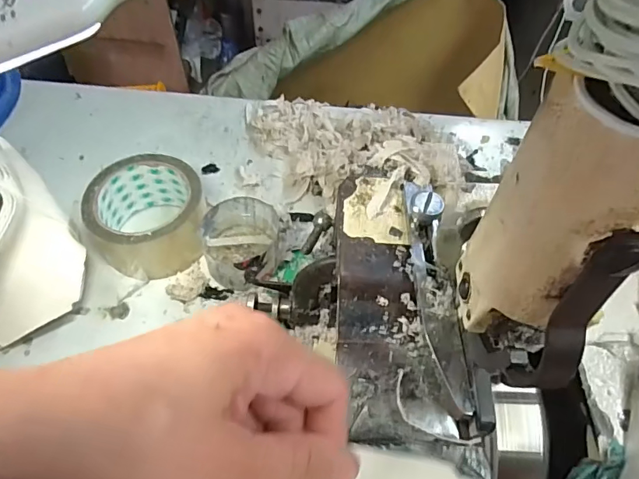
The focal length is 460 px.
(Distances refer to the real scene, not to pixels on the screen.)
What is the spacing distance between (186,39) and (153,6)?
0.659 ft

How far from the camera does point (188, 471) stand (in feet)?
0.461

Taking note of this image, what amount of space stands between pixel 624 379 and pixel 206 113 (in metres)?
0.480

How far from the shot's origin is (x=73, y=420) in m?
0.137

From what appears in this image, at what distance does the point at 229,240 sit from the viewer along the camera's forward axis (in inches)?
16.29

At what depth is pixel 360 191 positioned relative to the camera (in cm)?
30.8

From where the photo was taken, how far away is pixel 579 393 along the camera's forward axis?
0.782 ft

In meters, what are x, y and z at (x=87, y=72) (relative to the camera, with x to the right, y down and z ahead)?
(-0.750, -0.541, 1.490)

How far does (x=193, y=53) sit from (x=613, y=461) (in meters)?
1.678

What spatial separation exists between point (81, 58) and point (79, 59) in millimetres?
13

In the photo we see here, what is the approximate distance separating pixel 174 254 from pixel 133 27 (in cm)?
131.6

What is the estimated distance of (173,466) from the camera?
0.139 metres

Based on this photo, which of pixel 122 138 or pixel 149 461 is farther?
pixel 122 138

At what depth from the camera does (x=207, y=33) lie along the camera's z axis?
1.623 m

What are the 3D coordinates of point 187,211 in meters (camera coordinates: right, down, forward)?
(-0.114, -0.024, 0.396)

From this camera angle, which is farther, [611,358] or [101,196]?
[101,196]

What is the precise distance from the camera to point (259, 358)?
0.160 meters

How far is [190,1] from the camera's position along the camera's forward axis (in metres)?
1.550

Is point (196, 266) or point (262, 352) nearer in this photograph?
point (262, 352)

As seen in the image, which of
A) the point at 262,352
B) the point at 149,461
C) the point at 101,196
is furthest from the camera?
the point at 101,196

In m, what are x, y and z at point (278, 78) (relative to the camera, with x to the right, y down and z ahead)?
(-0.077, -0.300, 0.858)

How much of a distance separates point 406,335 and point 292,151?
0.987 ft

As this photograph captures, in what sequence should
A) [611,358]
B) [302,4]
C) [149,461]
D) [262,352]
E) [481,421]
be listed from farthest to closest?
[302,4], [611,358], [481,421], [262,352], [149,461]
